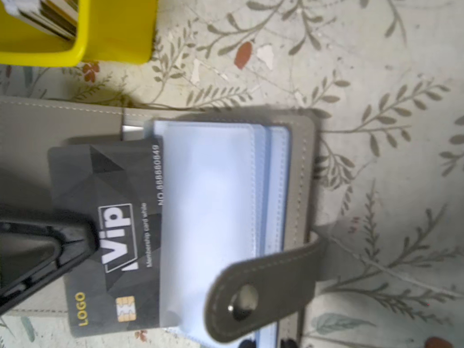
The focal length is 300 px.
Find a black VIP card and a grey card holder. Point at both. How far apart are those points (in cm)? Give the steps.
Black VIP card: pixel (106, 178), depth ≈ 14.1 cm
Grey card holder: pixel (35, 125), depth ≈ 14.1 cm
Gap in the image plane ≈ 4.1 cm
Depth gap = 14.1 - 14.1 = 0.0 cm
Distance = √(gap in the image plane² + depth gap²) = √(4.1² + 0.0²) = 4.1 cm
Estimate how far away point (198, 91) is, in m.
0.139
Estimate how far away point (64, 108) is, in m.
0.143
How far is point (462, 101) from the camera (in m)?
0.094
